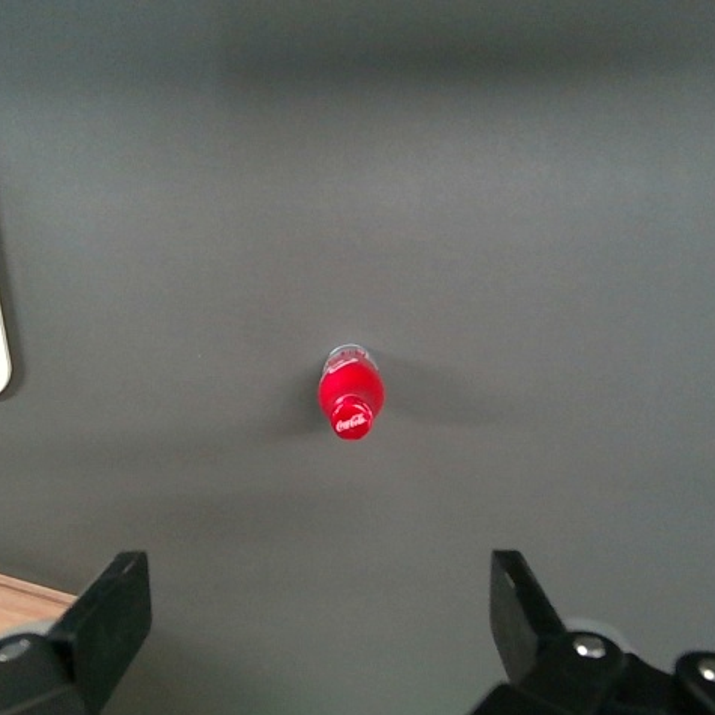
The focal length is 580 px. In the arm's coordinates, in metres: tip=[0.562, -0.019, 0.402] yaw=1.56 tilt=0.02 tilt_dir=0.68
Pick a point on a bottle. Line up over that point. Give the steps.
Bottle: pixel (351, 395)
Going straight down, the gripper lands at: (333, 379)
Gap right in the image: about 0.013 m
Gap up in the image: about -0.005 m
Image right, in the arm's axes = (cos(yaw), sin(yaw)) = (cos(1.56), sin(1.56)) = (0.011, 1.000)
Image up, in the arm's axes = (-sin(yaw), cos(yaw)) = (-1.000, 0.011)
Move = gap right * image right + gap up * image up = 0.013 * (0.011, 1.000) + (-0.005) * (-1.000, 0.011) = (0.005, 0.013) m
Goal = tip + move = (0.562, -0.019) + (0.005, 0.013) = (0.567, -0.006) m
Distance to move = sqrt(0.005^2 + 0.013^2) = 0.014 m
Lined up before the move (within 0.02 m)? 0.014 < 0.02, so yes
